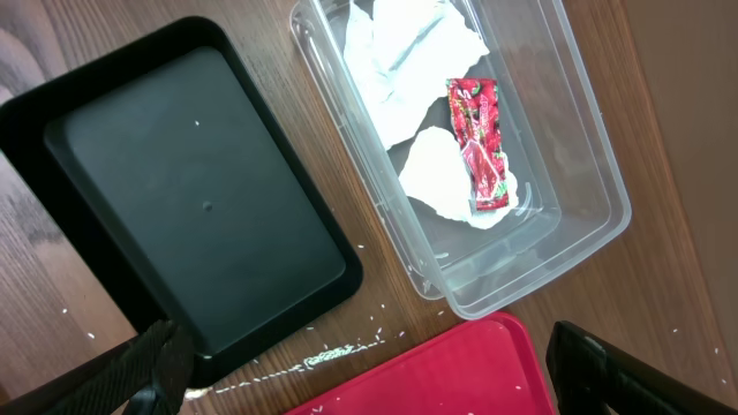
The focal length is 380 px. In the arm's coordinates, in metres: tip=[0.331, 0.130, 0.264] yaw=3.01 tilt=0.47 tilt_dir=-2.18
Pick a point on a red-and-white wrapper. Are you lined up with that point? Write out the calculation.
Red-and-white wrapper: pixel (481, 143)
Going straight down, the gripper lands at: (303, 230)
Gap right in the image ~ 0.173 m
Gap up in the image ~ 0.087 m
Image right, in the arm's axes = (cos(yaw), sin(yaw)) = (cos(3.01), sin(3.01)) = (-0.991, 0.131)
Image up, in the arm's axes = (-sin(yaw), cos(yaw)) = (-0.131, -0.991)
Move = gap right * image right + gap up * image up = 0.173 * (-0.991, 0.131) + 0.087 * (-0.131, -0.991) = (-0.183, -0.064) m
New position = tip + move = (0.331, 0.130) + (-0.183, -0.064) = (0.148, 0.066) m
Distance to move = sqrt((-0.183)**2 + (-0.064)**2) = 0.194 m
Lined up (within 0.02 m)? 0.194 >= 0.02, so no
